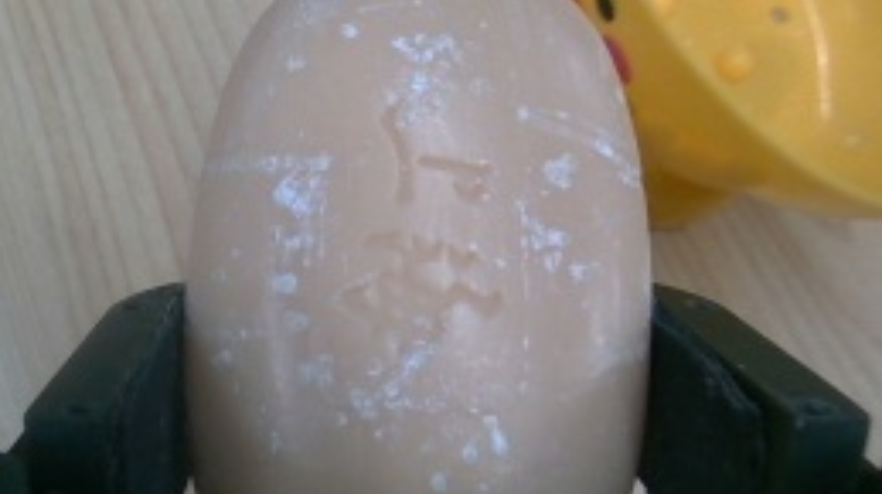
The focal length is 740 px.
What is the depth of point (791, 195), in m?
0.124
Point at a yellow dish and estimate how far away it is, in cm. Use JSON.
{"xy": [825, 18], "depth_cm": 15.9}
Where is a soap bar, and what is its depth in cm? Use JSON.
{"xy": [417, 274], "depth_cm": 7.3}
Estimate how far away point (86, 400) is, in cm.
6.7
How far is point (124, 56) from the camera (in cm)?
17.7
